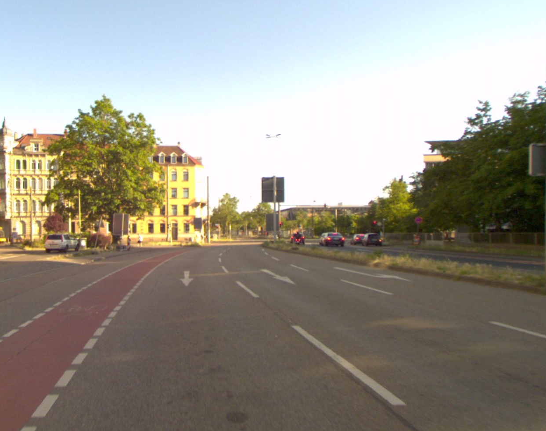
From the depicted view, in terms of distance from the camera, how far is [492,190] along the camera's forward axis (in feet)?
104

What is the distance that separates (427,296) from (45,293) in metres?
10.2

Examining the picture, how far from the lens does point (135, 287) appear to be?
1182 centimetres

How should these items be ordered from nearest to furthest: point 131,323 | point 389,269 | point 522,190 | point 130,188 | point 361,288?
point 131,323 < point 361,288 < point 389,269 < point 522,190 < point 130,188

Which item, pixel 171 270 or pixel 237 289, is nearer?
pixel 237 289

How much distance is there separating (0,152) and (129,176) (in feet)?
142

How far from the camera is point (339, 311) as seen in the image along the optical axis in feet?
28.7

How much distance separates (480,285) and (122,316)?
30.6 feet

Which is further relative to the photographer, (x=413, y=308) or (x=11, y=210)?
(x=11, y=210)

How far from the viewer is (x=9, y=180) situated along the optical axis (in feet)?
213

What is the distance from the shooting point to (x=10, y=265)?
18180 mm

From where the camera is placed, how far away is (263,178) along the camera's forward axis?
4404cm

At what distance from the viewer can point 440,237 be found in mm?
46815

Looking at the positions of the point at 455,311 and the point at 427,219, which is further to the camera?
the point at 427,219

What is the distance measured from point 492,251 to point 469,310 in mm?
24954

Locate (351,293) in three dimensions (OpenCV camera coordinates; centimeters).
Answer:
(182, 207, 1127)

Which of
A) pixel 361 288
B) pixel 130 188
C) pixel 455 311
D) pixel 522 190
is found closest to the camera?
pixel 455 311

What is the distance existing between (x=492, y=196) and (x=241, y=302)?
26184mm

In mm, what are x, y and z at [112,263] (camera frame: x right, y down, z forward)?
(-9701, 2831, 22211)

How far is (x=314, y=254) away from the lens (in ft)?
83.3

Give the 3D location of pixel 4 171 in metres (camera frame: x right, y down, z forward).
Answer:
(-49.78, -8.59, 64.40)

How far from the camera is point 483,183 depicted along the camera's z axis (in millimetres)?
32567

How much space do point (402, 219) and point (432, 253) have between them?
72.5 feet
